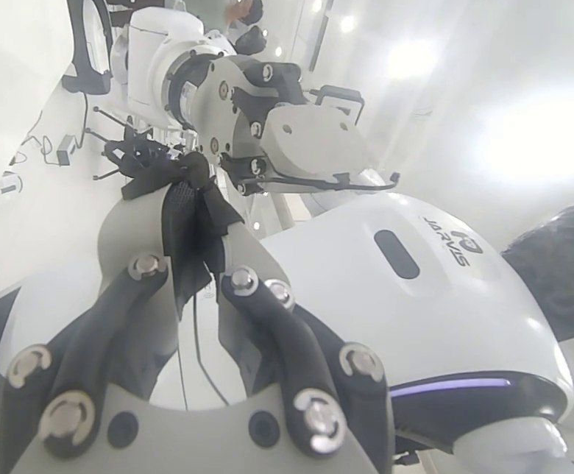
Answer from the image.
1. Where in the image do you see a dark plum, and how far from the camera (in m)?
I can't spot any dark plum.
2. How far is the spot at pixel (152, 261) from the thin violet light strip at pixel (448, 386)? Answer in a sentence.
They're about 0.4 m apart.
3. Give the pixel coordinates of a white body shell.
(339, 266)
